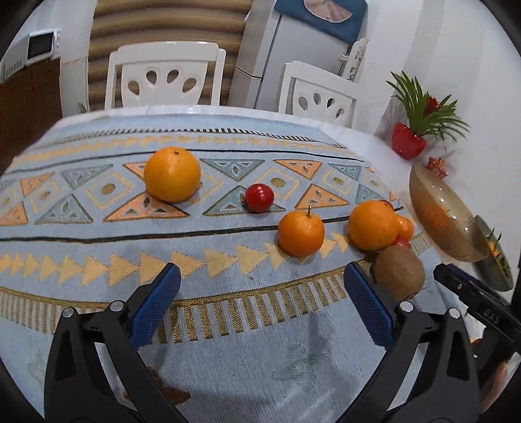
1. If this photo were flipped left-to-right, would the kiwi appear to the right or left of the red tomato located at column 259, row 197?
Left.
2. Moving your eyes downward from the top of the picture, which do you hit first: the kiwi or the red tomato located at column 259, row 197?
The red tomato.
3. Which side edge of the image is the kiwi close to, right or left?
Right.
